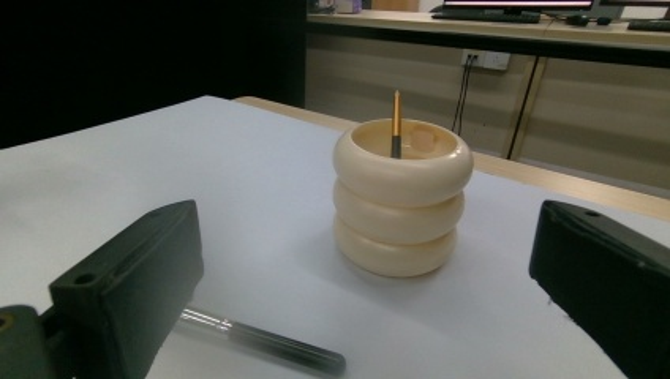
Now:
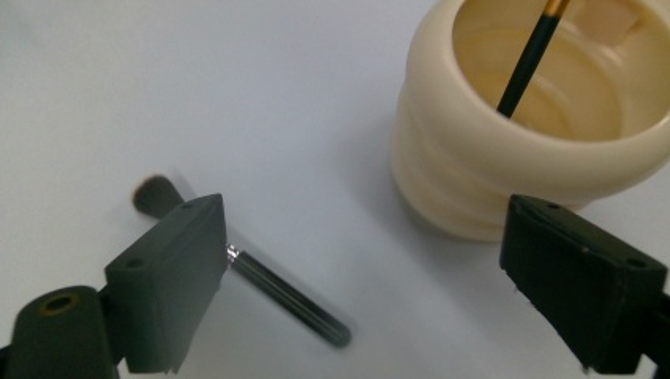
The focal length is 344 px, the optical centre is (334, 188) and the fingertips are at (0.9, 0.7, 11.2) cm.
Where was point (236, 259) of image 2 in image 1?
[228, 326]
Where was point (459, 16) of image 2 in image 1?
[353, 140]
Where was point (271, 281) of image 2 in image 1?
[263, 334]
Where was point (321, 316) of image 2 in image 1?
[315, 350]
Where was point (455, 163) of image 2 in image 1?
[382, 197]
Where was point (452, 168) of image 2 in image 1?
[382, 205]
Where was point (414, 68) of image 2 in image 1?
[340, 162]
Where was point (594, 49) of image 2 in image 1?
[423, 154]
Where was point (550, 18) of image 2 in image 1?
[396, 136]
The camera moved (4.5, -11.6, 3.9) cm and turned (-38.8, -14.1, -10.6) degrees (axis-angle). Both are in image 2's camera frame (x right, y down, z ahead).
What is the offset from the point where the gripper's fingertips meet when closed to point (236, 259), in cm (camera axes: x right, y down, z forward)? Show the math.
In image 1: (228, 326)
Lens distortion: small
Corrected for the turn = (228, 326) rotated by (38.8, 14.1, 10.6) degrees = (319, 70)
Shift in y = 70 - 259 = -189 px
Pixels from centre = 70 - 188 = -118 px
Depth = (focal length * move down - pixels from centre * move ahead) / shift = (344 * (-11.6) - (-118) * 3.9) / (-189) = (-3990.4 - (-460.2)) / (-189) = -3530.2 / (-189) = 18.7 cm
Right of the camera = (x - centre x) * depth / focal length = (236 - 334) * 18.7 / 344 = -5.3 cm
Down from the camera = (y - centre y) * depth / focal length = (259 - 188) * 18.7 / 344 = 3.9 cm
Offset = (right, down, depth) - fingertips = (-5.3, 3.9, 18.7) - (0.9, 0.7, 11.2) = (-6.2, 3.2, 7.5) cm
Between the fingers? no
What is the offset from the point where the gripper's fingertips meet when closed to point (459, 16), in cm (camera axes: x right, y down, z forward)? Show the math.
In image 1: (353, 140)
Lens distortion: small
Corrected for the turn = (353, 140) rotated by (38.8, 14.1, 10.6) degrees = (518, -174)
Shift in y = -174 - 16 = -190 px
Pixels from centre = -174 - 188 = -362 px
Depth = (focal length * move down - pixels from centre * move ahead) / shift = (344 * (-11.6) - (-362) * 3.9) / (-190) = (-3990.4 - (-1411.8)) / (-190) = -2578.6 / (-190) = 13.6 cm
Right of the camera = (x - centre x) * depth / focal length = (459 - 334) * 13.6 / 344 = 4.9 cm
Down from the camera = (y - centre y) * depth / focal length = (16 - 188) * 13.6 / 344 = -6.8 cm
Offset = (right, down, depth) - fingertips = (4.9, -6.8, 13.6) - (0.9, 0.7, 11.2) = (4.0, -7.5, 2.4) cm
Between the fingers? no
